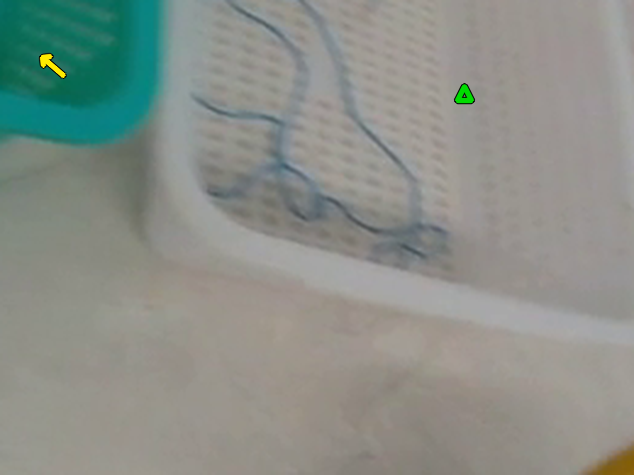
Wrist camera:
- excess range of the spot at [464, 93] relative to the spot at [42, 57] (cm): 18
